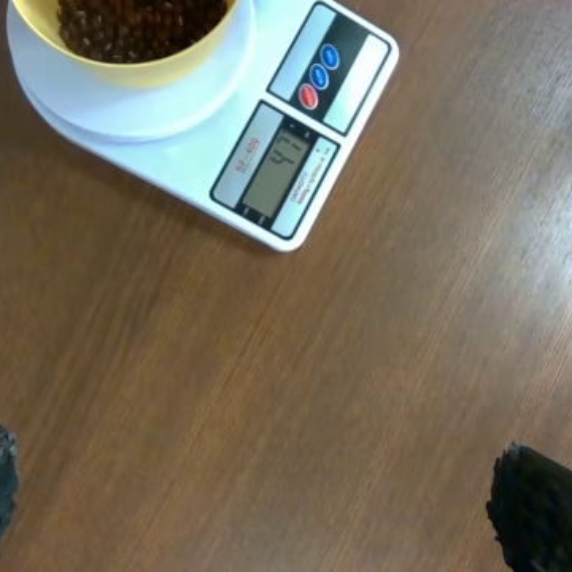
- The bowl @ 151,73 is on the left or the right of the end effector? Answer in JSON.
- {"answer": "left"}
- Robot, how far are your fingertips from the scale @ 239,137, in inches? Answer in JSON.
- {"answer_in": 9.6}
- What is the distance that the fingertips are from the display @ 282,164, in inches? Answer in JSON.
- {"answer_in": 9.4}
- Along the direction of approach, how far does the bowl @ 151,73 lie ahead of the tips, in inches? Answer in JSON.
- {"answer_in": 8.1}
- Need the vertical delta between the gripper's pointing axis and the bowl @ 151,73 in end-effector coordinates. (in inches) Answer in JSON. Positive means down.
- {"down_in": -2.2}
